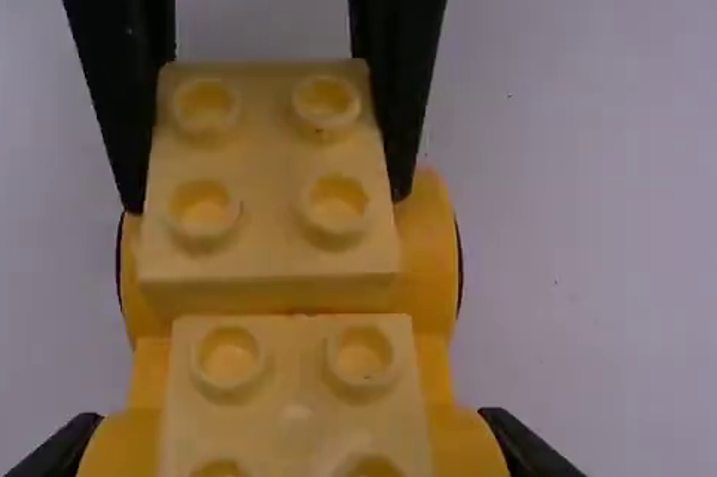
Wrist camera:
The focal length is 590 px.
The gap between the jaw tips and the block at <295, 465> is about 3.1 cm.
